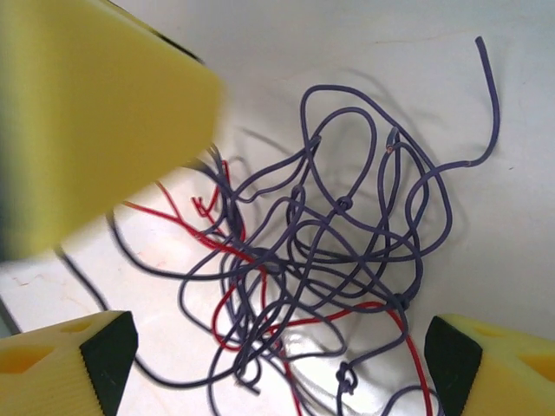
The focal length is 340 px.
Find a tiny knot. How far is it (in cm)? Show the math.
Location: (348, 385)
Endpoints: (342, 362), (351, 394)
Size in the image = sqrt((351 - 342)^2 + (394 - 362)^2) = 33 px
Real size ≈ 1.2 cm
Depth = focal length * real size / size in the image = 340 * 1.2 / 33 = 12.4 cm
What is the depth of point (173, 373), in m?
0.17
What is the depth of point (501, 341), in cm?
7.4
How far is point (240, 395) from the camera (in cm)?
14.9
